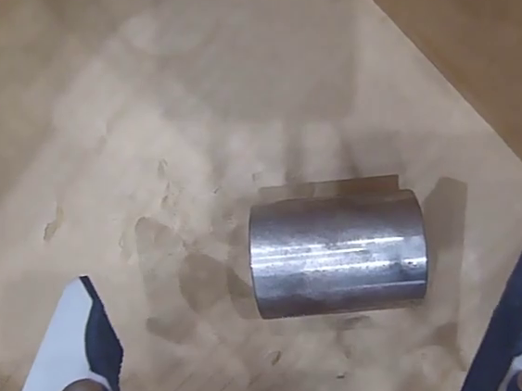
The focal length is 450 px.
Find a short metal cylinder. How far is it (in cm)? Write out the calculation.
Location: (337, 250)
Endpoints: (250, 261), (426, 246)
Apparent size = sqrt((426 - 250)^2 + (261 - 246)^2) = 177 px
Real size ≈ 5.1 cm
Depth = focal length * real size / apparent size = 450 * 5.1 / 177 = 13.0 cm
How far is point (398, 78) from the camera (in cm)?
15.3
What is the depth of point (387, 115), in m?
0.15
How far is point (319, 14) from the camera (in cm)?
14.8
